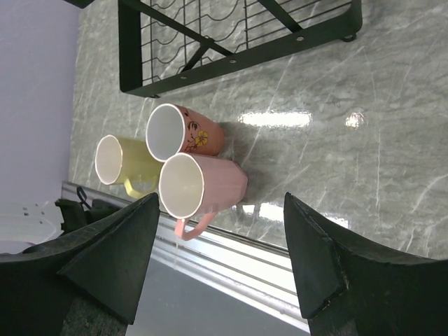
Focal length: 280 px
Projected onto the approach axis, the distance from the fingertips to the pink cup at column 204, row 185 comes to 11 cm.
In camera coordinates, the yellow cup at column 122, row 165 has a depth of 43 cm.
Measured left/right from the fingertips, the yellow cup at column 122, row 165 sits 16 cm to the left.
